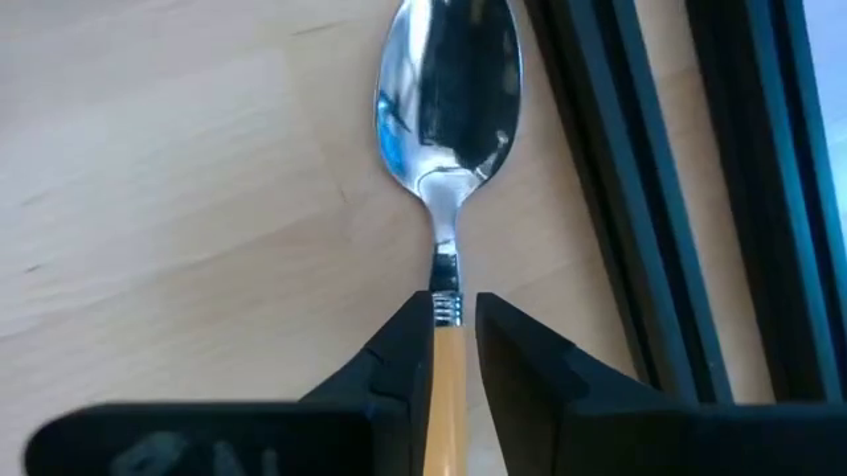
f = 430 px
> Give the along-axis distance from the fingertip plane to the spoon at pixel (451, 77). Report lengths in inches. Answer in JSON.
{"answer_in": 1.6}
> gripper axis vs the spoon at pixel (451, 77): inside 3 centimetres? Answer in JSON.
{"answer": false}
